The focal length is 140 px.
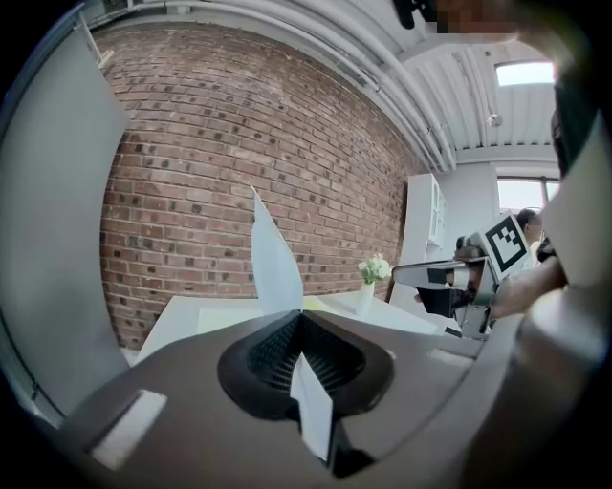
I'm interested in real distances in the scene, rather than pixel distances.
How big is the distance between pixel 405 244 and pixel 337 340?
1566 mm

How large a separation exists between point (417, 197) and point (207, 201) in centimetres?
171.1

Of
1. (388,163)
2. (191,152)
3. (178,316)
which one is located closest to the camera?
(178,316)

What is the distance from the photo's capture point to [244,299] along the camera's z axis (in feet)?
2.18

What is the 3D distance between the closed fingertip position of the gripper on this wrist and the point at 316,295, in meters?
0.84

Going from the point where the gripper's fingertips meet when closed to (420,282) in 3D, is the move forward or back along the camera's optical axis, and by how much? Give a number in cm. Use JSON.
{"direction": "forward", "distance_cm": 5.6}

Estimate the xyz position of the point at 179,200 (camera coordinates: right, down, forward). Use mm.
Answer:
(-526, -179, 484)

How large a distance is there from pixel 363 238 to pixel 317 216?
1.513 feet

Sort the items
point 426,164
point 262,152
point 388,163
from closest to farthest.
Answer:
point 262,152 → point 388,163 → point 426,164

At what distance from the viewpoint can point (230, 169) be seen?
1.882 ft

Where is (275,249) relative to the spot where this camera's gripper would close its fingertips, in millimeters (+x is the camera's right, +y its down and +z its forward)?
(-33, -47, 16)

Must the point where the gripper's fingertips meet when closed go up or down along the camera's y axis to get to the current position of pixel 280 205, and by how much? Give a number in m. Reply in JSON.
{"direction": "up", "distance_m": 0.239}

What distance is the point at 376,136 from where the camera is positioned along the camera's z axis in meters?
1.05

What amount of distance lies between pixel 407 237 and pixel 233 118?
5.422ft

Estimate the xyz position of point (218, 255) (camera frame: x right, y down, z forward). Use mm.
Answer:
(-387, 59, 595)

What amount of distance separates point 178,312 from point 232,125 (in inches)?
33.50

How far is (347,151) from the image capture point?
89.3cm

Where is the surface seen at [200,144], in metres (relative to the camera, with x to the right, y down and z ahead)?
(-0.461, -0.436, 0.485)

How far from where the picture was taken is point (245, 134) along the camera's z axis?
57.3 centimetres

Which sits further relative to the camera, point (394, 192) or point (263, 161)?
point (394, 192)

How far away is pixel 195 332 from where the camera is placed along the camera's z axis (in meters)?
0.35

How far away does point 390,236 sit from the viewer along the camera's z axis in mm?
1275

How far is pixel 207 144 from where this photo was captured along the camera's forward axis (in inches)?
19.78

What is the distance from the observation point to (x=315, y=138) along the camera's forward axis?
0.76 m

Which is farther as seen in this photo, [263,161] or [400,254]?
[400,254]

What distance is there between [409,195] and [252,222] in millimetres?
1532
